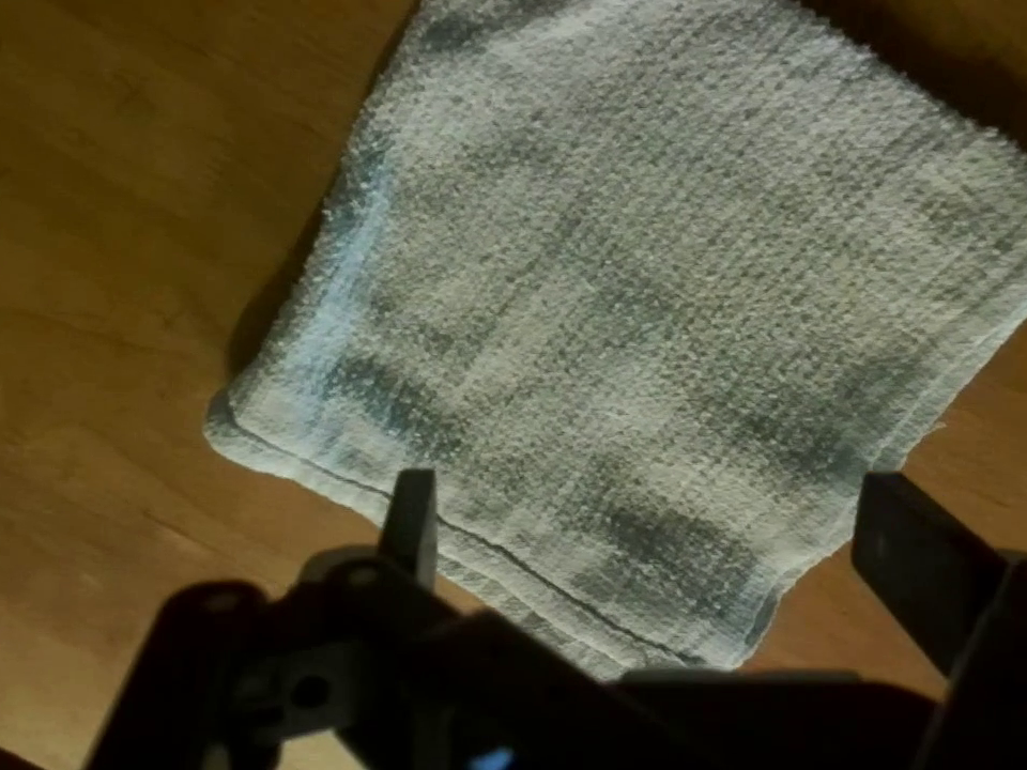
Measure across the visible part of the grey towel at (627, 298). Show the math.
Real size ≈ 19.4 cm
Edge pixels: (353, 137), (902, 460)
Size in pixels = √((902 - 353)² + (460 - 137)²) = 637 px
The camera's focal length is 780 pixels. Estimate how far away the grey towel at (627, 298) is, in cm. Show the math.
Depth = focal length × real size / size in pixels = 780 × 19.4 / 637 = 23.8 cm
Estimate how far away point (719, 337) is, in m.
0.241
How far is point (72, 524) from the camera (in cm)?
30.6
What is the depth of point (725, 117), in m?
0.220
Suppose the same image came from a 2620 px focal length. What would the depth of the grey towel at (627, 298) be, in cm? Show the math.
Depth = focal length × real size / size in pixels = 2620 × 19.4 / 637 = 79.8 cm
